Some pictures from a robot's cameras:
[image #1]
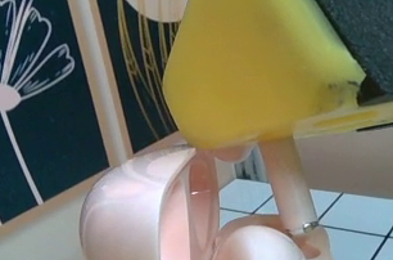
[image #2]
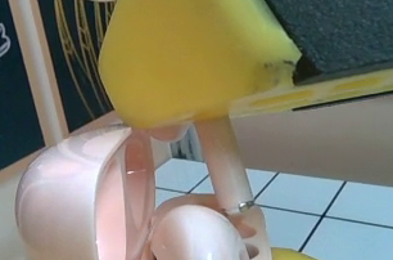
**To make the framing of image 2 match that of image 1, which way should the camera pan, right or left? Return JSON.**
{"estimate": "left"}

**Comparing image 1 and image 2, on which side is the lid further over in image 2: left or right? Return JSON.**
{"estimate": "left"}

